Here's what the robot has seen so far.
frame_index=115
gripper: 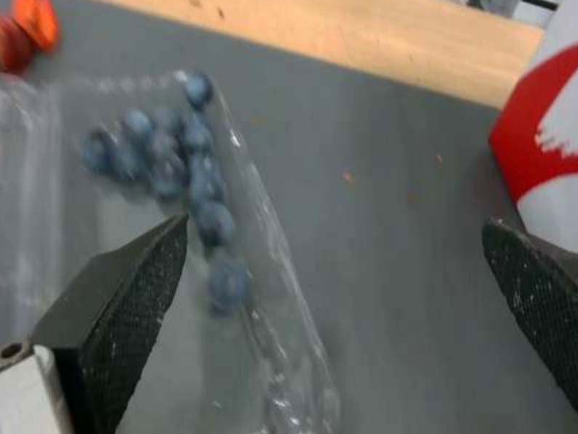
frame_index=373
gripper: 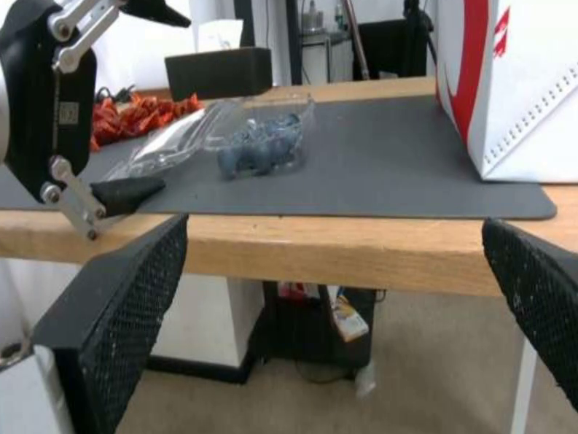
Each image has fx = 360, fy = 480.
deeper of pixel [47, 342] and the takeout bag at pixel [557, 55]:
The takeout bag at pixel [557, 55]
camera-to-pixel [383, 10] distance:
256.9 cm
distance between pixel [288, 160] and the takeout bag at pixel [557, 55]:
21.3 cm
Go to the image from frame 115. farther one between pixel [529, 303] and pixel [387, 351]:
Pixel [387, 351]
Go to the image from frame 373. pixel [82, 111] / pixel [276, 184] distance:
14.6 cm
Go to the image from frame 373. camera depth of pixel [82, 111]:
23.0 cm
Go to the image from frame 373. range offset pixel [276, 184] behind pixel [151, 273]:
21.0 cm
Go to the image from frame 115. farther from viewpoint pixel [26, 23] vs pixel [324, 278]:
Pixel [26, 23]
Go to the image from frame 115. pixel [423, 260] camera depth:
22.9 cm
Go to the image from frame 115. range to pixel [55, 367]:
6.9 cm
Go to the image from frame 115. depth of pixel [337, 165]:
26.5 cm
